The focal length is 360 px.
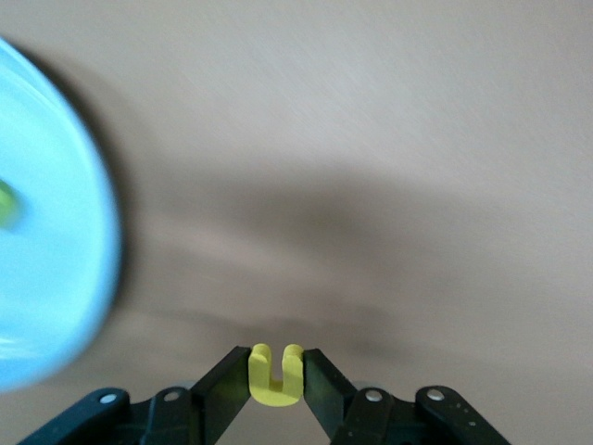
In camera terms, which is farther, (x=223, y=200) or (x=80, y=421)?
(x=223, y=200)

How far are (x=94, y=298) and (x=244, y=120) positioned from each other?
4.90 inches

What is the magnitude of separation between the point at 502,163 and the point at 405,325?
0.100 meters

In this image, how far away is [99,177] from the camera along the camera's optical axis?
18.2cm

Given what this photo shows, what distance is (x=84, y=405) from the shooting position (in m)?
0.100

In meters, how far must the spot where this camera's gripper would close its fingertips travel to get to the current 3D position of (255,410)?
0.077

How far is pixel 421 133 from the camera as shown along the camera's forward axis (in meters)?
0.178

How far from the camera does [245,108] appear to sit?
18.1 cm

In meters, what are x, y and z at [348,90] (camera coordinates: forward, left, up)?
(0.176, -0.024, 0.067)

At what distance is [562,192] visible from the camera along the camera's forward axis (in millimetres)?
180

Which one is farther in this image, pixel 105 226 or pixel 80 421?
pixel 105 226

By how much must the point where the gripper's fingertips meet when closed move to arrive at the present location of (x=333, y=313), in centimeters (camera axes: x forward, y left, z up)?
(3.8, -2.9, 1.3)

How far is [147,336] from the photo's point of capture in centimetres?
21.3

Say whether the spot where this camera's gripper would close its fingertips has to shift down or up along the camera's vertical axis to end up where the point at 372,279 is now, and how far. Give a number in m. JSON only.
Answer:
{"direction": "up", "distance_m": 0.033}

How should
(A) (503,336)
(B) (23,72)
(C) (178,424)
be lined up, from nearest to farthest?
(C) (178,424) → (B) (23,72) → (A) (503,336)

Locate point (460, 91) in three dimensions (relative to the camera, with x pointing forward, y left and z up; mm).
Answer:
(173, -78, 65)

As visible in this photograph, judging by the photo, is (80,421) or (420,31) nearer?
(80,421)

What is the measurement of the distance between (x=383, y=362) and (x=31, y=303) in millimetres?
205

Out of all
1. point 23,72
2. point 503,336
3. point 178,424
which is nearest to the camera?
point 178,424

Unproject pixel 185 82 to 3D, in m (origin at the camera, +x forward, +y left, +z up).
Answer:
(0.181, 0.057, 0.073)

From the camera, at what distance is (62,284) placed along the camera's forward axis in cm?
20.1

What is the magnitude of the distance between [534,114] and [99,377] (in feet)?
0.936

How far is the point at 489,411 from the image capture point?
0.209m

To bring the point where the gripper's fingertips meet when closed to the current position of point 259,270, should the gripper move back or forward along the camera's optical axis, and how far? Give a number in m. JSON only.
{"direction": "forward", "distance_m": 0.035}

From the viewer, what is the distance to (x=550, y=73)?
0.551ft

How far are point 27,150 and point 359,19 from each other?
182mm

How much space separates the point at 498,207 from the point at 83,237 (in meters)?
0.220
